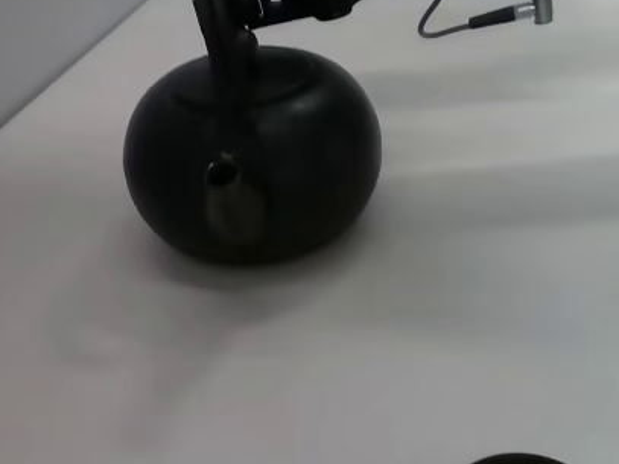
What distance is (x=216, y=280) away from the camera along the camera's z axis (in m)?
0.474

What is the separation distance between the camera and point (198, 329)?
0.440 m

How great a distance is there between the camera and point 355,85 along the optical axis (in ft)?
1.562

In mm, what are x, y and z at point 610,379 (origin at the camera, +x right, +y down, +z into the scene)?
(123, 61, 385)

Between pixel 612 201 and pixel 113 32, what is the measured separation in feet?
1.596

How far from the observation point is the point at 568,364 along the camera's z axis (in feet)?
1.298

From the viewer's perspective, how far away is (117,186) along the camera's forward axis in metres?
0.573

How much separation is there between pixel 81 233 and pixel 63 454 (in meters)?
0.178

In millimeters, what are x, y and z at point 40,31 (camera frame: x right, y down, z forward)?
(-206, -153, 711)

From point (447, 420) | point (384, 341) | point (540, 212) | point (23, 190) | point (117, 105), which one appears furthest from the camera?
point (117, 105)

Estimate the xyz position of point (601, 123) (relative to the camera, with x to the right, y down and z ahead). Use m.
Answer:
(0.178, -0.066, 0.577)

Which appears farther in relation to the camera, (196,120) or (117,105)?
(117,105)

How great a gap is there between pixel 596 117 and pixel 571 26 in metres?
0.157

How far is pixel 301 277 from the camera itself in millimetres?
469

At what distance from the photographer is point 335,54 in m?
0.725

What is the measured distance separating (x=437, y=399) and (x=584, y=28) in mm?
423

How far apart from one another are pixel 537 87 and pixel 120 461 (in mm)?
396

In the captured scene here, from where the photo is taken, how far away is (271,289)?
0.463 metres

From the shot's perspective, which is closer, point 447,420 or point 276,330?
point 447,420

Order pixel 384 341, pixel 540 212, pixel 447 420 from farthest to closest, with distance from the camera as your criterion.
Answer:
pixel 540 212 → pixel 384 341 → pixel 447 420

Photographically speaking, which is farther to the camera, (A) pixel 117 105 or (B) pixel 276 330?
(A) pixel 117 105

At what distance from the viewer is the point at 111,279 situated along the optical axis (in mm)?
485

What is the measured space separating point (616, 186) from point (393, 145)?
0.138 meters
